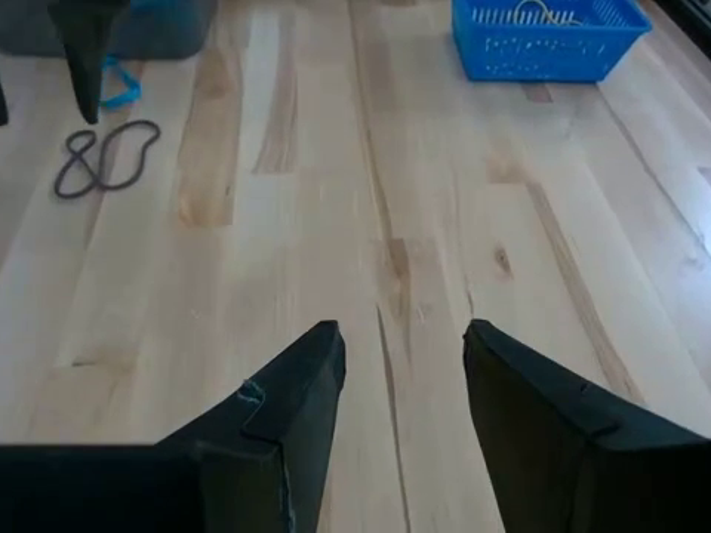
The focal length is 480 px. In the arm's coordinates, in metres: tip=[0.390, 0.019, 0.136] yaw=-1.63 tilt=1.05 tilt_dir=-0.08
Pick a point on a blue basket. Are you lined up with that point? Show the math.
Blue basket: at (523, 43)
Spot straight below the gripper: (379, 500)
Offset right in the image: about 0.121 m
Offset up in the image: about 0.331 m
Image right, in the arm's axes = (cos(yaw), sin(yaw)) = (cos(-1.63), sin(-1.63)) = (-0.059, -0.998)
Image up, in the arm's axes = (-sin(yaw), cos(yaw)) = (0.998, -0.059)
Move = offset right * image right + offset up * image up = 0.121 * (-0.059, -0.998) + 0.331 * (0.998, -0.059) = (0.323, -0.140) m
Goal = tip + move = (0.390, 0.019) + (0.323, -0.140) = (0.713, -0.121) m
Distance to move = sqrt(0.323^2 + (-0.140)^2) = 0.352 m
Lined up (within 0.02 m)? 0.352 >= 0.02, so no
